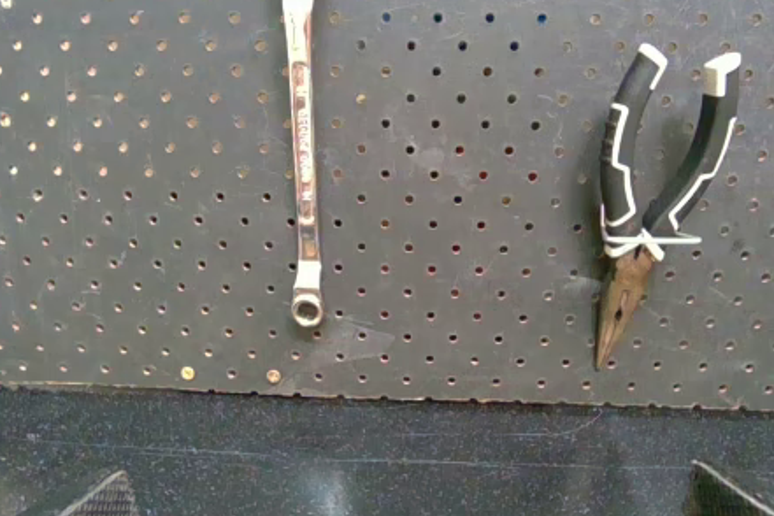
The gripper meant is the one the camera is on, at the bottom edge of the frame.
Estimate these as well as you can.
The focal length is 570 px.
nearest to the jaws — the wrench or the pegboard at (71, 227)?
The wrench
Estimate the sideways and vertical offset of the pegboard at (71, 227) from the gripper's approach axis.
0.199 m left / 0.037 m down
